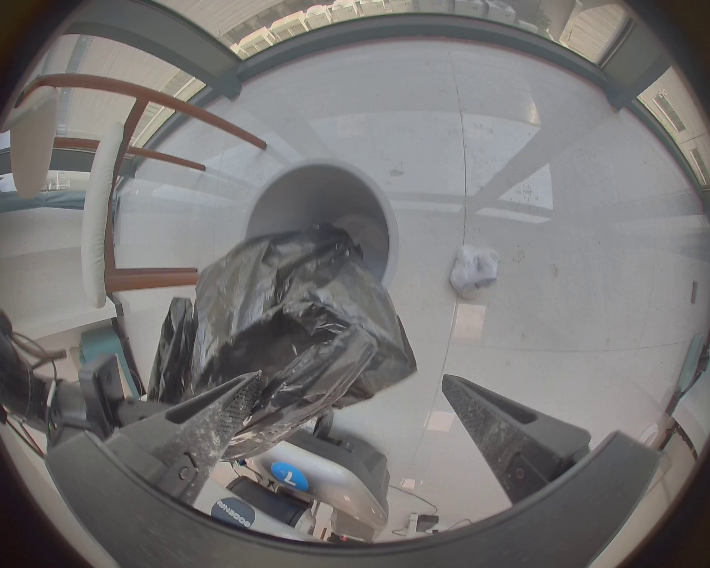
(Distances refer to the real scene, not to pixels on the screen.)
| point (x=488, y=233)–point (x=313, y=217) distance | 38.7 cm |
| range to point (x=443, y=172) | 38.0 cm |
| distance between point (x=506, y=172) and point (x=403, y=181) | 25.0 cm |
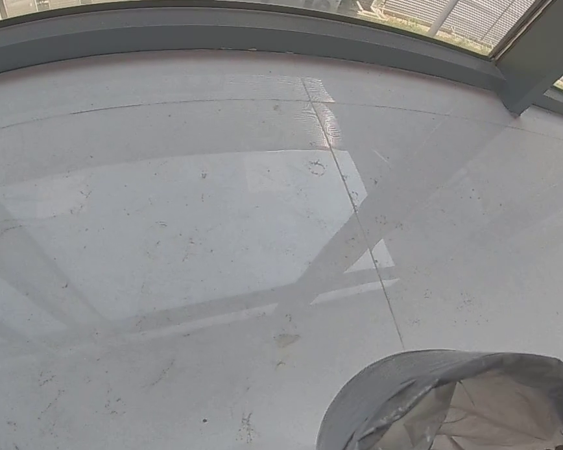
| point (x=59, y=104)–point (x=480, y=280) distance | 75.2 cm |
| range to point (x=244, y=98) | 57.4 cm |
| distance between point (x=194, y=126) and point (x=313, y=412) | 44.1 cm |
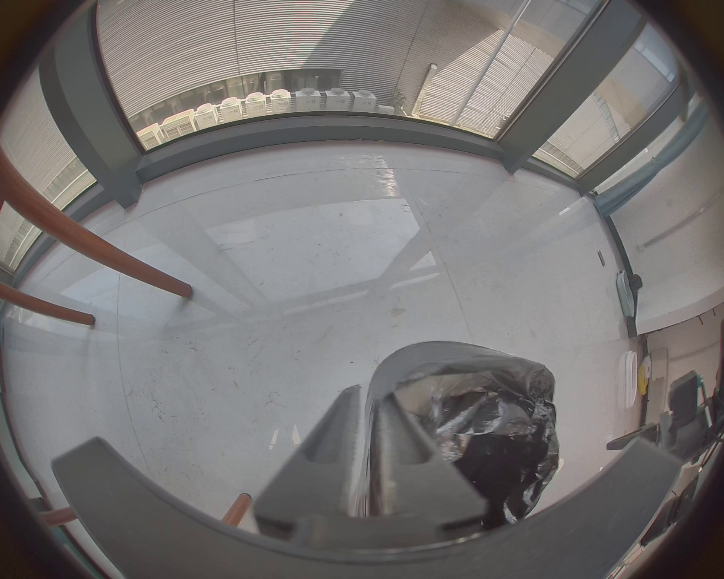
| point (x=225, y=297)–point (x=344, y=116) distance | 60.6 cm |
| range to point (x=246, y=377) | 30.5 cm |
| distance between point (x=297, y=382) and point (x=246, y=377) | 9.5 cm |
